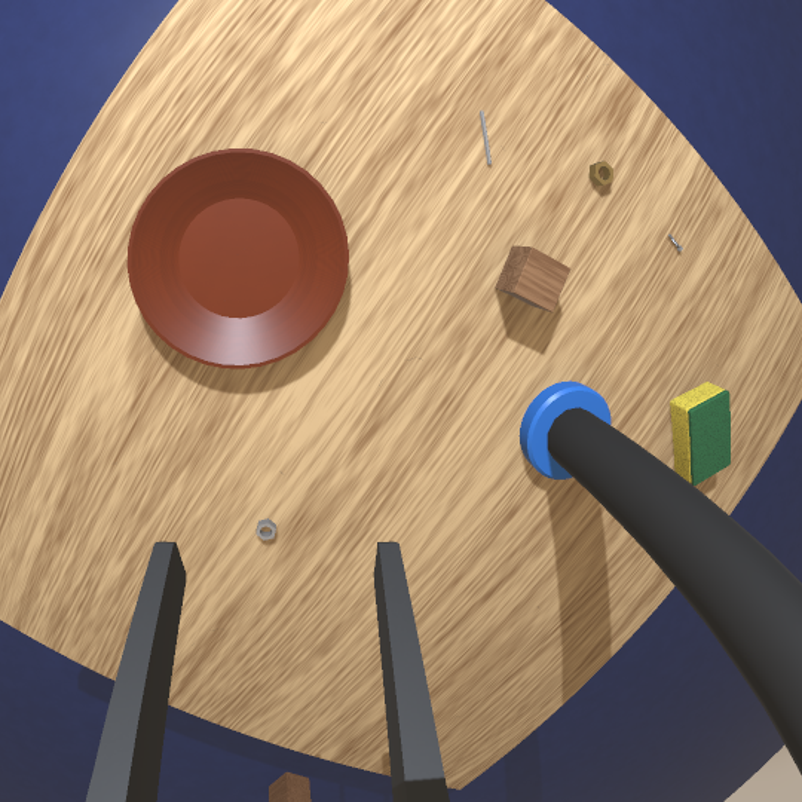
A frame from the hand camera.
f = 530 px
How far to the side of the end effector does the nut at (605,170) lie?
Answer:
10.3 in to the right
How far in front of the end effector tip, along its axis, is the nut at (266,525)?
Answer:
8.6 in
Okay so which is closer to the fingers, the spot at (216,199) or the driver bit at (486,138)?
Answer:
The spot at (216,199)
Along the approach direction, how far is the block at (533,278) past the fingertips?
Answer:
10.7 in
depth of the plate at (238,259)
Answer:
15.2 in
How far away is the spot at (507,167) from the hand's fingertips?
Answer:
14.9 in
How big is the sideways gap from the hand to the nut at (266,525), and which way?
Answer:
1.4 in to the left
